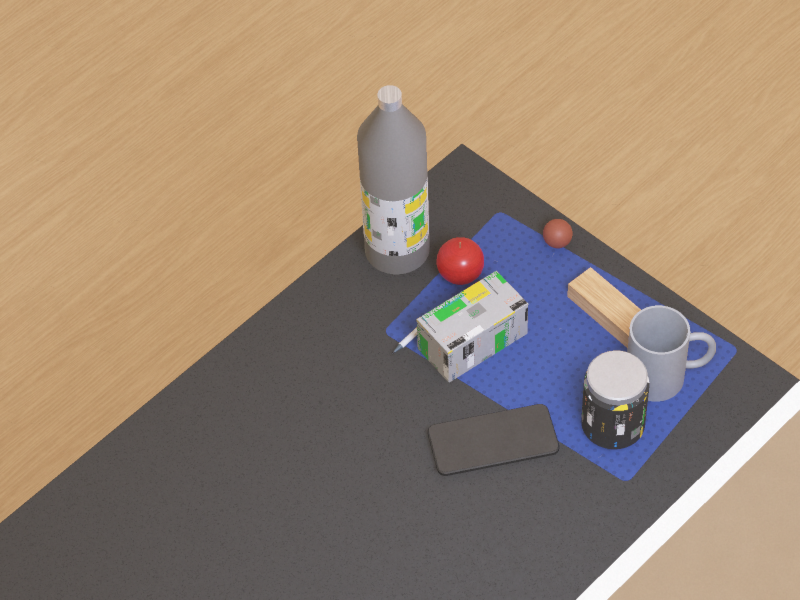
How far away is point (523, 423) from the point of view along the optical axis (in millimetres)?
2781

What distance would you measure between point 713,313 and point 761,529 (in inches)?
66.60

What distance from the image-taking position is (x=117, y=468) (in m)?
2.769

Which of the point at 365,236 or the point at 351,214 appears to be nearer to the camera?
the point at 365,236

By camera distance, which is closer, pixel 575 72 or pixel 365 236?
pixel 365 236

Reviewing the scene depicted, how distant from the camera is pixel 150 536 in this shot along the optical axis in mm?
2708

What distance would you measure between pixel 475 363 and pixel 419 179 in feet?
0.821

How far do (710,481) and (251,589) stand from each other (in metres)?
0.793

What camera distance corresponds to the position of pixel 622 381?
268.7 centimetres

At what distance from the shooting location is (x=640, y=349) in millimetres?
2730

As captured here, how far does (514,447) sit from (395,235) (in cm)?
33.0

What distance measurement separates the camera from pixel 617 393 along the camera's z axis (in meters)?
2.677

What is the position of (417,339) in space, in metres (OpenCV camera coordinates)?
(0.023, 0.051, 2.847)

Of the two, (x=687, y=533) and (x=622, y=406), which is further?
(x=622, y=406)

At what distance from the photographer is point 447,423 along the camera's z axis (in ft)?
9.134

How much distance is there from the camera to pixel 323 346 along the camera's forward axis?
2.873 meters

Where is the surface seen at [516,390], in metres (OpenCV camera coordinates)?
(0.150, 0.117, 2.821)
